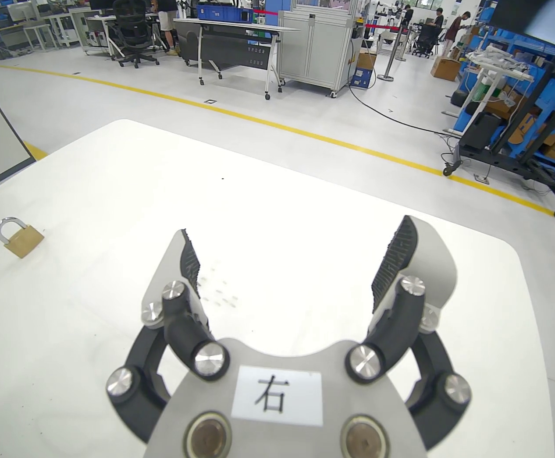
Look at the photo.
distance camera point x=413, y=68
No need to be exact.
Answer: 15ft
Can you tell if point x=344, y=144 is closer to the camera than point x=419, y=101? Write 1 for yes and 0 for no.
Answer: 1
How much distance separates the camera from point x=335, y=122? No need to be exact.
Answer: 8ft
